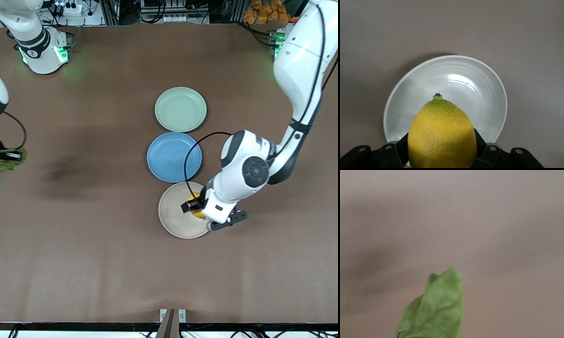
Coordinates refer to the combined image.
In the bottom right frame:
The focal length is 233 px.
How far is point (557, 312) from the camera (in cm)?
37.5
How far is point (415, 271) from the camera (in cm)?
32.5
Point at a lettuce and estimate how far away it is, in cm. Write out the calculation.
Position in the image: (434, 315)
Edge pixels: (411, 302), (457, 336)
Apparent size = sqrt((457 - 411)^2 + (336 - 302)^2) = 57 px
Real size: about 3.6 cm
Distance from the camera = focal length * real size / apparent size = 233 * 3.6 / 57 = 14.7 cm
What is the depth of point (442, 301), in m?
0.15
